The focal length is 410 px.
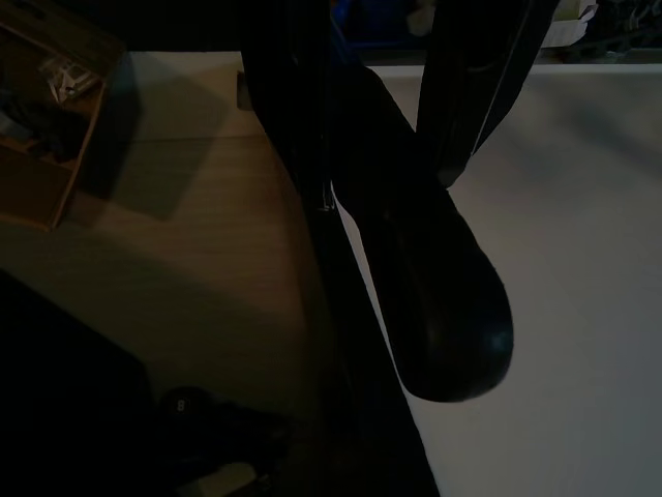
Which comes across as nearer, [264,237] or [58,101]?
[58,101]

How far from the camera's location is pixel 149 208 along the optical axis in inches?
32.52

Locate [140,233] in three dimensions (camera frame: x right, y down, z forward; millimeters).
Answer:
(-392, -41, 852)

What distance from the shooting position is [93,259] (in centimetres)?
86.6

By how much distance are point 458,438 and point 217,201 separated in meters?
0.71

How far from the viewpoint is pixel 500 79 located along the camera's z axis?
0.07 m

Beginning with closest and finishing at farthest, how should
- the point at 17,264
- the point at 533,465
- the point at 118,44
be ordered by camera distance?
the point at 533,465, the point at 118,44, the point at 17,264

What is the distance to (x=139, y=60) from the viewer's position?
2.158ft

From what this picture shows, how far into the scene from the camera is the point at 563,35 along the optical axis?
2.388ft

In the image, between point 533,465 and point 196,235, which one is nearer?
point 533,465

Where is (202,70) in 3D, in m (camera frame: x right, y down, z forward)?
(-0.213, -0.304, 0.688)

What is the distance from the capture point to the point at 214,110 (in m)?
0.74

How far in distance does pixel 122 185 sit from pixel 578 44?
0.90 meters

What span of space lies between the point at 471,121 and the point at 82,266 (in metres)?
0.97

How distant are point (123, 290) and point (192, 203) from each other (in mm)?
276

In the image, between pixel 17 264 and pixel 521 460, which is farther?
pixel 17 264

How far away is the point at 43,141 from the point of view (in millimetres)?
635

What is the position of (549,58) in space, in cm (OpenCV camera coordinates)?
(41.0, -36.3, 76.7)

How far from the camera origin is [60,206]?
60.8 cm

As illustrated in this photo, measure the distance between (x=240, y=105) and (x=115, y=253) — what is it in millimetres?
415

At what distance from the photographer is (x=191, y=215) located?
2.780 feet

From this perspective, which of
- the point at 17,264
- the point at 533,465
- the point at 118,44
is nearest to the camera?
the point at 533,465

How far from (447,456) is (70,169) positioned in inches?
29.03
